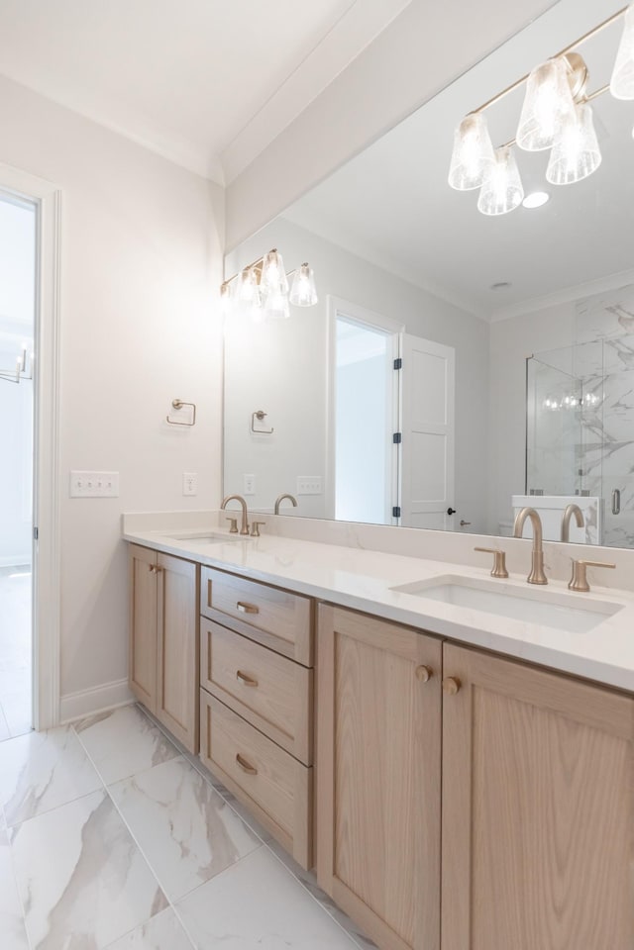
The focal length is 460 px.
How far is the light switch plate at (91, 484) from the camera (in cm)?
203.9
